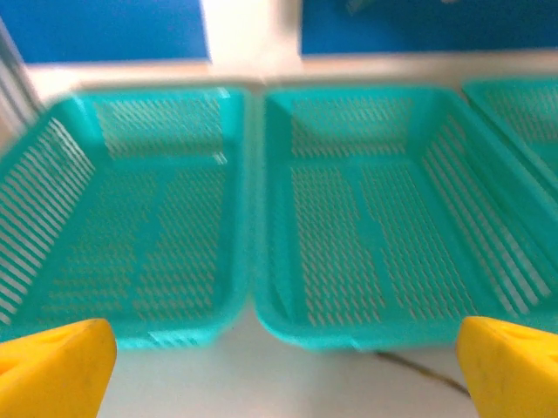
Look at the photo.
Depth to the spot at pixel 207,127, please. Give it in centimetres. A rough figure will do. 48 cm
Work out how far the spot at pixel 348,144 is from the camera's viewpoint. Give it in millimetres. 495 mm
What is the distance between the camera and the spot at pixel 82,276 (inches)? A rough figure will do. 14 in
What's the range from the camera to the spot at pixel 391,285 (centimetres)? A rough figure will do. 35 cm
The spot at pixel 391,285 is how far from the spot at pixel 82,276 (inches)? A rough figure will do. 13 in
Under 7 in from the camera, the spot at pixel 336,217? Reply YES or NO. NO
